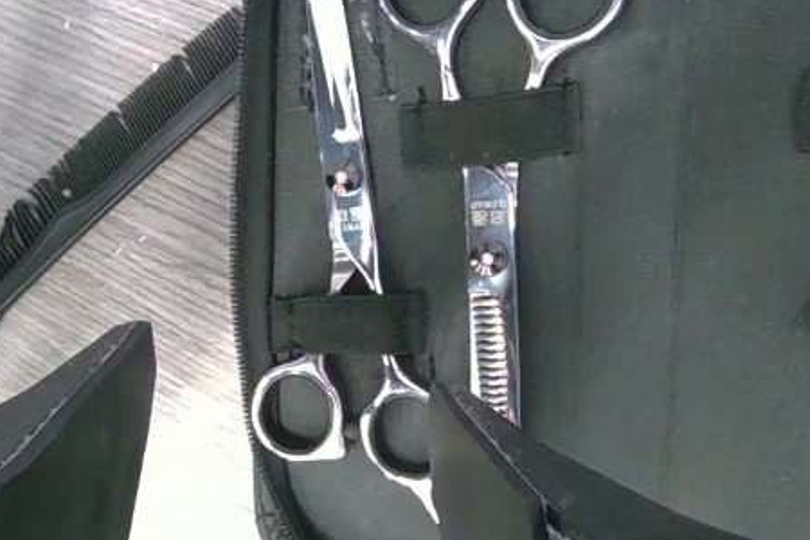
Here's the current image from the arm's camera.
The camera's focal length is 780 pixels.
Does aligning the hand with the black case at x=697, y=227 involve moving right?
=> yes
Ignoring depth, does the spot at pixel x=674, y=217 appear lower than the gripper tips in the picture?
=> no
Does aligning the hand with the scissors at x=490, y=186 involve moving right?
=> yes
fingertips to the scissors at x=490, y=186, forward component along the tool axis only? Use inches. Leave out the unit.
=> 2.2
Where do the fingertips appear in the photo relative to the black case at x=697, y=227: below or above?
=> below
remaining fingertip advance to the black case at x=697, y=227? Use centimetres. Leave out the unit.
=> 3.8
